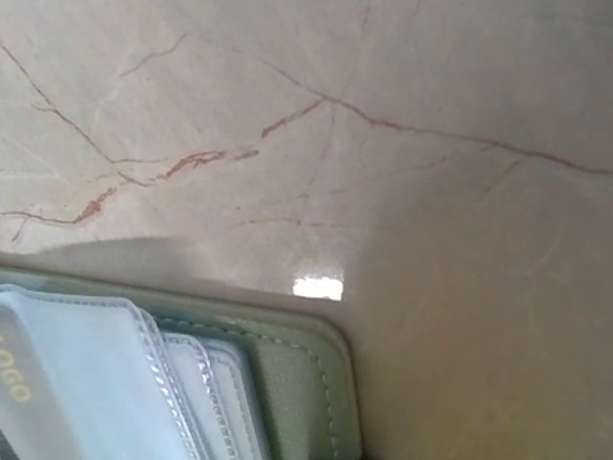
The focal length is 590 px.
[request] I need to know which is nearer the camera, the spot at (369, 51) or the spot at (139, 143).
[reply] Of the spot at (369, 51) and the spot at (139, 143), the camera is closer to the spot at (369, 51).
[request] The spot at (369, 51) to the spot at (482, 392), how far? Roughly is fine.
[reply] The spot at (369, 51) and the spot at (482, 392) are 44 millimeters apart.
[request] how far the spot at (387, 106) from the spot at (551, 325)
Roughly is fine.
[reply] The actual distance between the spot at (387, 106) and the spot at (551, 325) is close to 31 millimeters.
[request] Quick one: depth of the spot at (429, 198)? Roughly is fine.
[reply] The spot at (429, 198) sits 66 millimeters from the camera.
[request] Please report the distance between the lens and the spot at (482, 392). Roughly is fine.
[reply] Measured from the camera, the spot at (482, 392) is 73 millimeters away.
